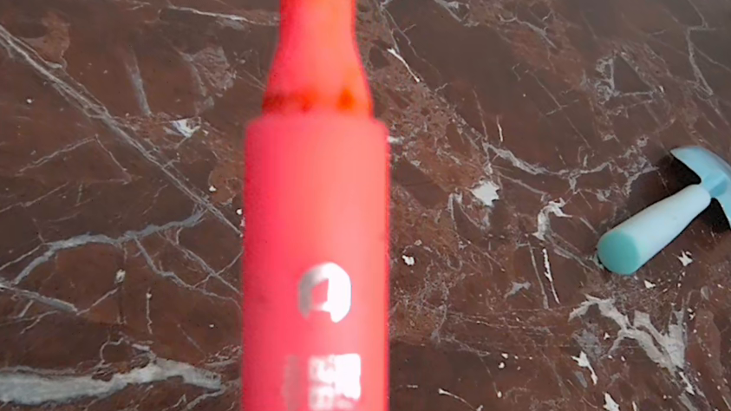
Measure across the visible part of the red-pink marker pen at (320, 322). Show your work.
True span ≈ 1.5 cm
Opposite edges: (242, 322), (386, 323)
Apparent span = √((386 - 242)² + (323 - 322)²) = 144 px
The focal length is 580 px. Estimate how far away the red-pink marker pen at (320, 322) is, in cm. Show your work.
Distance from the camera = focal length · true span / apparent span = 580 · 1.5 / 144 = 6.0 cm
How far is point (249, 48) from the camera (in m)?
0.314
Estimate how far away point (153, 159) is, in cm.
26.0
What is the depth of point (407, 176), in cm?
31.7
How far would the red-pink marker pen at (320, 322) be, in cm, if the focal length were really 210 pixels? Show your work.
Distance from the camera = focal length · true span / apparent span = 210 · 1.5 / 144 = 2.2 cm
